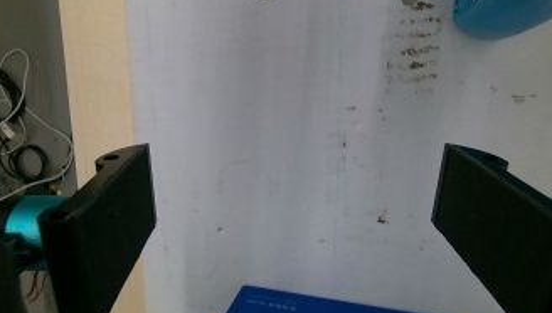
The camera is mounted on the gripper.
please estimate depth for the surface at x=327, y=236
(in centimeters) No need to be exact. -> 35 centimeters from the camera.
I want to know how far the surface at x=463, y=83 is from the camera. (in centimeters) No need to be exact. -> 30 centimeters or so.
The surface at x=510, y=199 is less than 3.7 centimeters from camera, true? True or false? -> False.
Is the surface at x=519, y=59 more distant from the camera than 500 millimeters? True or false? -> False.
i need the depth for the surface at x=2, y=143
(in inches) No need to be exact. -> Somewhere near 50 inches.
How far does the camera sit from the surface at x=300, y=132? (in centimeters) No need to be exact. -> Roughly 33 centimeters from the viewpoint.
